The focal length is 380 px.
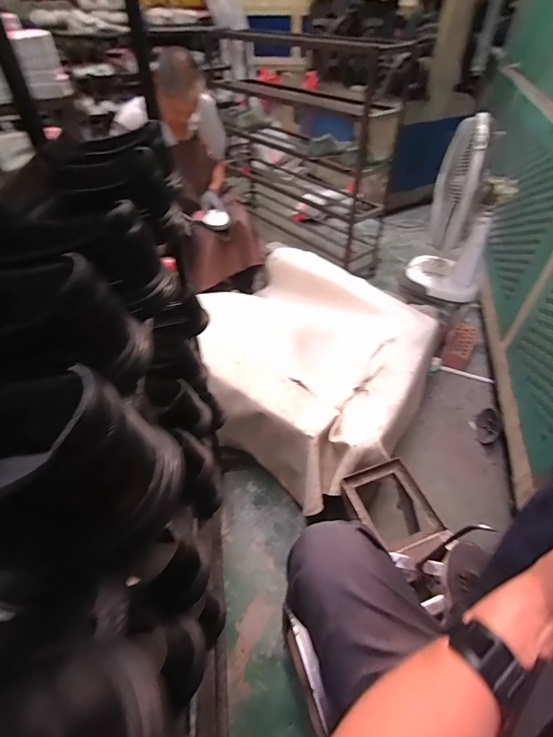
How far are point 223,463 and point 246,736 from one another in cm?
69.8

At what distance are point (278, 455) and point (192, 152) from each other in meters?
1.33

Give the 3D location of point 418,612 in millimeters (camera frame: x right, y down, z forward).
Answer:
(158, 272, 419)

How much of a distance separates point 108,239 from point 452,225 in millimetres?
1375

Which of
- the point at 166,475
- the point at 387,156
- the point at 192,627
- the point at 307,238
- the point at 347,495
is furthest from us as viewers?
the point at 307,238

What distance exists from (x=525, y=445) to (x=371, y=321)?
25.14 inches

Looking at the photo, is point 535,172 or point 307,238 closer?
point 535,172

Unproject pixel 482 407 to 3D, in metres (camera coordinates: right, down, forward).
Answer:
(0.853, 0.163, 1.561)

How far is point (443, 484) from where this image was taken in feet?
4.26

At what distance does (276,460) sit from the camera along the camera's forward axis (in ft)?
4.00

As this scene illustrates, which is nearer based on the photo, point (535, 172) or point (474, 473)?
point (474, 473)

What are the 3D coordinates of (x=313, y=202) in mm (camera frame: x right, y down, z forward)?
(204, -917, 2080)

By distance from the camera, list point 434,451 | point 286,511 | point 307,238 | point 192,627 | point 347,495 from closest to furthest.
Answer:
point 192,627
point 347,495
point 286,511
point 434,451
point 307,238

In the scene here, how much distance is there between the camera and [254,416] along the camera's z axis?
1.14 meters

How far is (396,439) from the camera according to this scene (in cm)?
110.0

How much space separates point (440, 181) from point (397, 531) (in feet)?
4.01

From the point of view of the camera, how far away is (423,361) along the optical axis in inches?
49.79

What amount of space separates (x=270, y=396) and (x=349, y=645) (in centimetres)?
78.0

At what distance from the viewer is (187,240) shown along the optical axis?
165.3 cm

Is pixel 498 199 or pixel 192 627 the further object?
pixel 498 199

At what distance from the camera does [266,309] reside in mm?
1517

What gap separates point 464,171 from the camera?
119.2 cm

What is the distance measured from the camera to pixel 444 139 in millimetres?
2278
